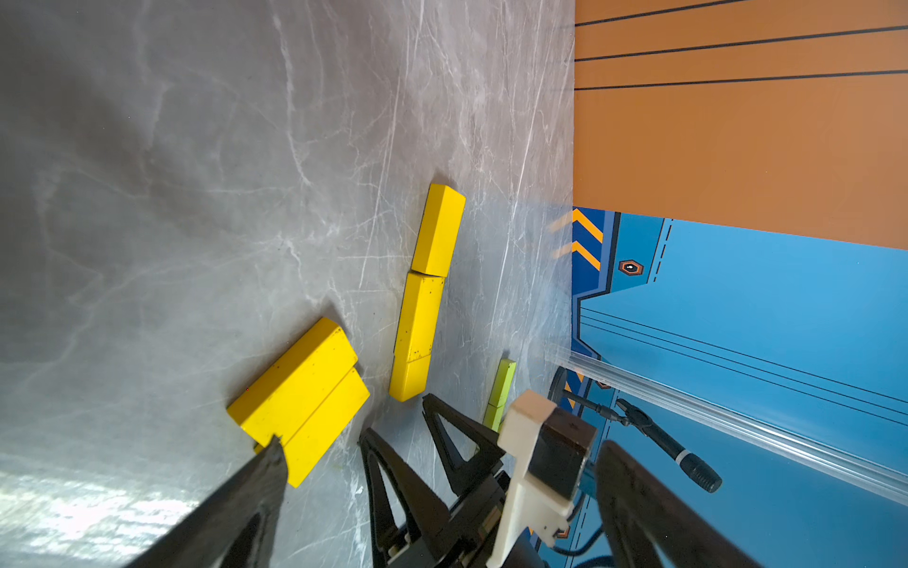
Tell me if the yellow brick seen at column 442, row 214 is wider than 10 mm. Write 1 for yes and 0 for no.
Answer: 1
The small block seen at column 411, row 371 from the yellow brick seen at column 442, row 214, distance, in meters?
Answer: From the small block seen at column 411, row 371 to the yellow brick seen at column 442, row 214 it is 0.111 m.
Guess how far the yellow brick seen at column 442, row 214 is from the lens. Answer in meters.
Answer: Relative to the camera, the yellow brick seen at column 442, row 214 sits at a depth of 0.226 m.
